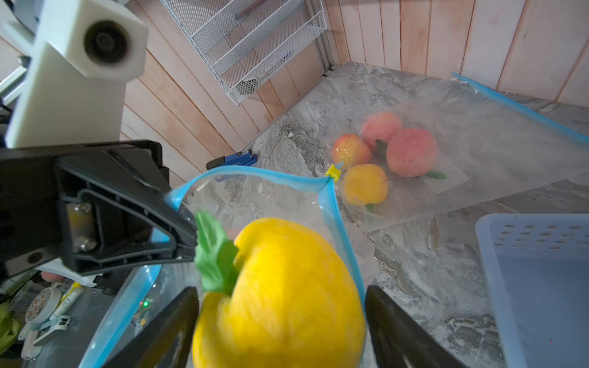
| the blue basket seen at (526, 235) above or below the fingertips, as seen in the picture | Above |
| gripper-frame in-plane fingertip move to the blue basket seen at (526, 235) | Right by 26.4 cm and down by 6.2 cm |
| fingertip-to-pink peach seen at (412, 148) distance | 33.4 cm |
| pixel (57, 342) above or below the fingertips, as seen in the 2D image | Below |
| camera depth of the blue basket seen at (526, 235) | 22.4 cm |
